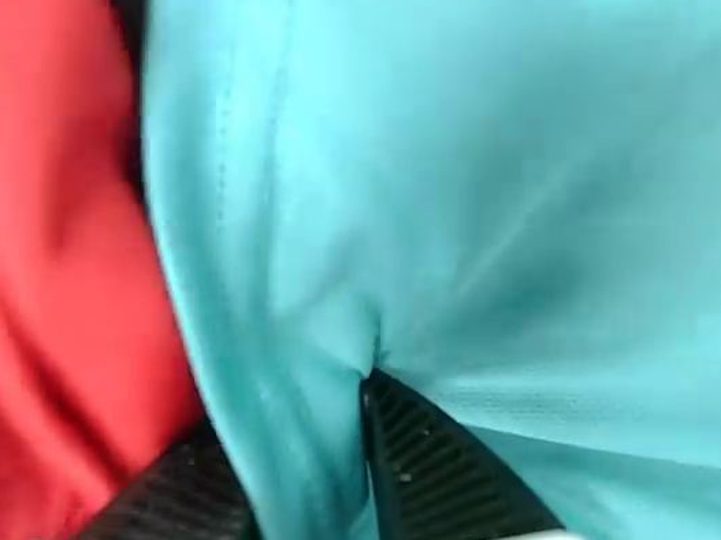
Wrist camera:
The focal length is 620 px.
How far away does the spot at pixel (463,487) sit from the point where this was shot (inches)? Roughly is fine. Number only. 3
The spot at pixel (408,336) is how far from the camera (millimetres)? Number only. 118
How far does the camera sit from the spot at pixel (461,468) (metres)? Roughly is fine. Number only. 0.09
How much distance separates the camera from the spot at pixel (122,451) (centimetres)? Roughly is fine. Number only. 11
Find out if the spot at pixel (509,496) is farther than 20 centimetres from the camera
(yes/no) No
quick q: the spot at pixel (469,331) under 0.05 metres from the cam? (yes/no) No
